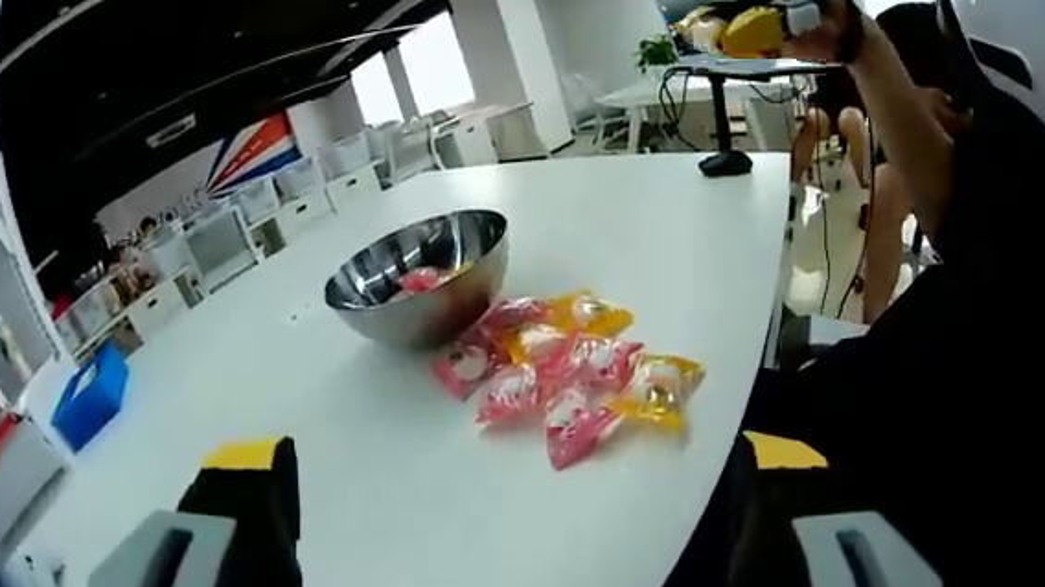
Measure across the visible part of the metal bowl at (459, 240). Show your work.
True span ≈ 15.6 cm
Edges: (348, 323), (507, 243)
Span in pixels = √((507 - 348)² + (323 - 243)²) = 178 px
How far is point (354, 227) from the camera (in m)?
0.945
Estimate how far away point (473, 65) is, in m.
4.277
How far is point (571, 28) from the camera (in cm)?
437.0
